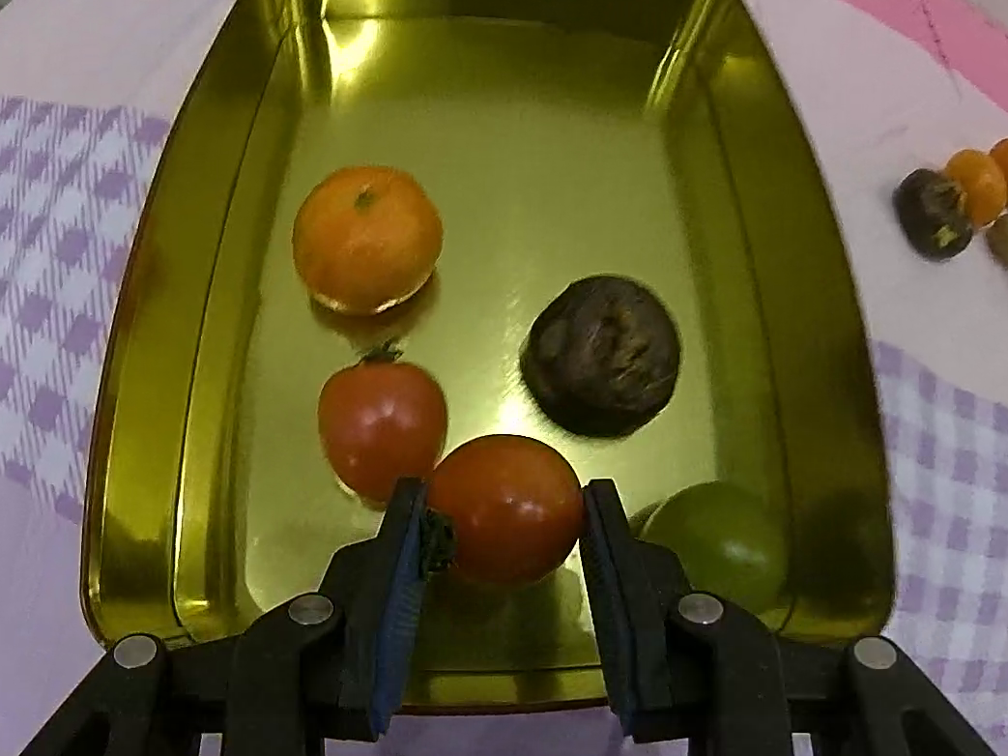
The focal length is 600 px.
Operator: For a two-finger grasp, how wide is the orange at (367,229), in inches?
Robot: 1.6 inches.
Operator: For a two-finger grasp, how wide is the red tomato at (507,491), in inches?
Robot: 1.0 inches.
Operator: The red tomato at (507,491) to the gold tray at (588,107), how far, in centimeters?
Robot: 15.8 centimeters.
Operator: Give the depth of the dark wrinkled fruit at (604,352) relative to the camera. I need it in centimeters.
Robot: 14.8 centimeters.
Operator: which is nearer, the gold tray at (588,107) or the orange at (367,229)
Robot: The orange.
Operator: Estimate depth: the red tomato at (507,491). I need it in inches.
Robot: 4.1 inches.
